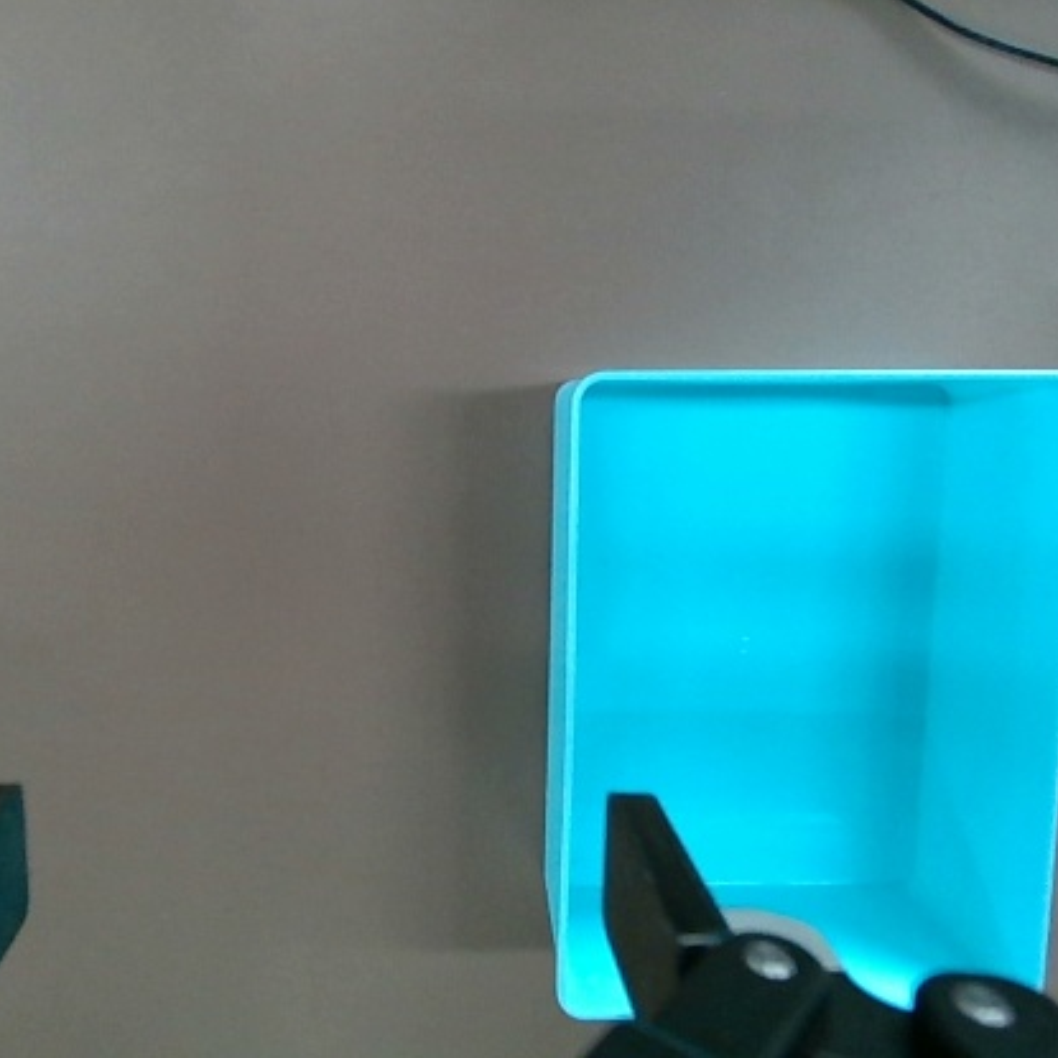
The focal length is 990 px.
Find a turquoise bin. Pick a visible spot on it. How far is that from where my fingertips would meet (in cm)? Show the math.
Where the fingertips would meet: at (323, 809), depth ≈ 16.4 cm
Turquoise bin: at (817, 572), depth ≈ 55.6 cm
Ahead = object depth - fingertip depth = 55.6 - 16.4 = 39.2 cm
Right of the fingertips ≈ 25.3 cm
Down from the fingertips ≈ 0.9 cm
Distance = √(ahead² + right² + down²) = √(39.2² + 25.3² + 0.9²) = 46.7 cm
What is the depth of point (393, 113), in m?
0.527
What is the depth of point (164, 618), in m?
0.560
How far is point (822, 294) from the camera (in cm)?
53.9
